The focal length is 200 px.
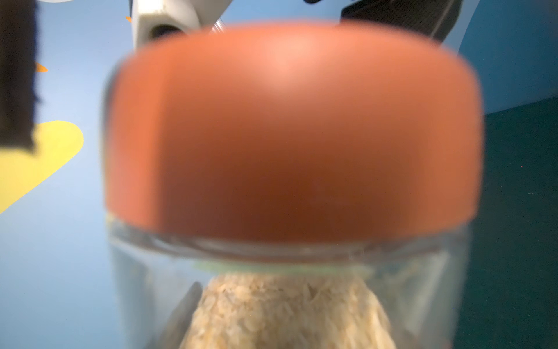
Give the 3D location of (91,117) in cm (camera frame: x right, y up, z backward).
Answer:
(-37.4, 13.7, -39.7)

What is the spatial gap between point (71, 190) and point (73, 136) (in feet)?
0.320

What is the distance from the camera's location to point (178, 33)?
16.7 centimetres

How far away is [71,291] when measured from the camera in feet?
1.181

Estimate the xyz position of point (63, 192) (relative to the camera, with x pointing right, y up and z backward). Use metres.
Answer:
(-0.395, -0.006, -0.363)

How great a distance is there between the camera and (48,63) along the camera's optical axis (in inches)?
14.37

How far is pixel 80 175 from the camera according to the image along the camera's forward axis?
0.379m

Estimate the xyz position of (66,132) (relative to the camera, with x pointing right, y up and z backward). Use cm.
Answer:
(-39.8, 10.1, -37.2)

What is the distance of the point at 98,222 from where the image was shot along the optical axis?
391 millimetres

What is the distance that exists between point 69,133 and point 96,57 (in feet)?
0.528

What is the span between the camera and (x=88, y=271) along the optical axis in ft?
1.238

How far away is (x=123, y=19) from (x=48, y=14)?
119 millimetres

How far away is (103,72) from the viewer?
413 mm

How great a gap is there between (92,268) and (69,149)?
0.219 meters

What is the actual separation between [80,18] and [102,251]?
1.449 ft

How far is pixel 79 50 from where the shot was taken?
15.43 inches

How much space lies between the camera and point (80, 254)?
371 mm
